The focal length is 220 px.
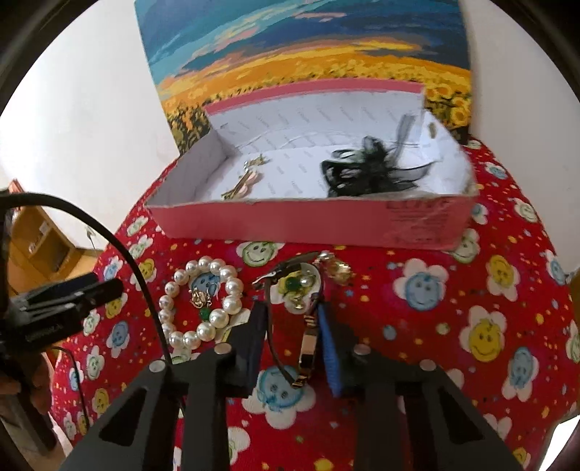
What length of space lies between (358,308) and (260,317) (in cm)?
6.3

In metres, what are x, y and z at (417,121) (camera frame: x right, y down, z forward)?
(0.145, -0.149, 0.194)

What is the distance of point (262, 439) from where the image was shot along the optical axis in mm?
90

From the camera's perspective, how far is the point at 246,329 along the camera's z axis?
9.2 cm

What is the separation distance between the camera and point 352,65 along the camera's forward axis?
20.2cm

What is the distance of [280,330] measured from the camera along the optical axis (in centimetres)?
13.3

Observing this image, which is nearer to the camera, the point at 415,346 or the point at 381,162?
the point at 415,346

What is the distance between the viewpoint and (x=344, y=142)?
0.826ft

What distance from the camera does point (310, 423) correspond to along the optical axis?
0.09 meters

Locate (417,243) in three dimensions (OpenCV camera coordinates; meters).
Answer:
(0.088, -0.005, 0.138)

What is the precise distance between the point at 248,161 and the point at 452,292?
25.9 centimetres

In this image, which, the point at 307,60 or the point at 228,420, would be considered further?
the point at 307,60

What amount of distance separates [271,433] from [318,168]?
23.6 cm

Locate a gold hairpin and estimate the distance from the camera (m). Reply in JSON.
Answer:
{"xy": [243, 185], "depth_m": 0.227}

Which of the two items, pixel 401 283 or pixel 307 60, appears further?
pixel 307 60

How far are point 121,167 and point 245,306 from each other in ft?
2.16

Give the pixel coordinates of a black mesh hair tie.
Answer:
(363, 170)

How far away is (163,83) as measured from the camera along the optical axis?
9.98 inches

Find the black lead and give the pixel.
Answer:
[131,262]

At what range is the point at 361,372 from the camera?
0.07m
